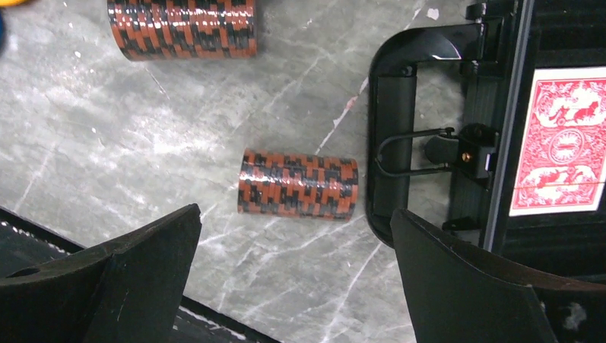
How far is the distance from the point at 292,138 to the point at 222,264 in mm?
107

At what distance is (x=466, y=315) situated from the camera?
7.9 centimetres

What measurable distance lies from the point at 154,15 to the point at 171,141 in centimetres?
8.0

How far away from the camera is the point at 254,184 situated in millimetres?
188

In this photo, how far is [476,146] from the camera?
0.572 ft

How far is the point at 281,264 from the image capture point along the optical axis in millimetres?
244

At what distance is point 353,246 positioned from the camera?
242 mm

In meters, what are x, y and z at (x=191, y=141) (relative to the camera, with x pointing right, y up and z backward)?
(-0.071, 0.019, -0.211)

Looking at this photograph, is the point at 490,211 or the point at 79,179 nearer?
the point at 490,211

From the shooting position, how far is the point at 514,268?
3.09 inches

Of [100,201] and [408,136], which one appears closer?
[408,136]

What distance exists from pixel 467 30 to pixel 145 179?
8.17 inches

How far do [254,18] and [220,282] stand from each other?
0.601 feet

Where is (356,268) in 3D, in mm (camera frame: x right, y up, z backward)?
(40, -73, -248)

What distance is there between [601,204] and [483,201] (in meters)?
0.10

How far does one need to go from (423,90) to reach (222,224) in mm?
161

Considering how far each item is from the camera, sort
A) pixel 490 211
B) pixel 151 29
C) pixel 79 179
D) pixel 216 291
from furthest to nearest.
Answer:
1. pixel 216 291
2. pixel 79 179
3. pixel 490 211
4. pixel 151 29

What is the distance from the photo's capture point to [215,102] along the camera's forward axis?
0.20 meters

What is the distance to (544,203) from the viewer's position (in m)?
0.21

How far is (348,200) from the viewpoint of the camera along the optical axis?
0.19 m

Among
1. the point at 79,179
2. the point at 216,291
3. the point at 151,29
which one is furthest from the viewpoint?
the point at 216,291

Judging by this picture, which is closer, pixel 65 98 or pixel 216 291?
pixel 65 98

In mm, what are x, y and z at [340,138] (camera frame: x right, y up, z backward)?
(24, 22, -215)
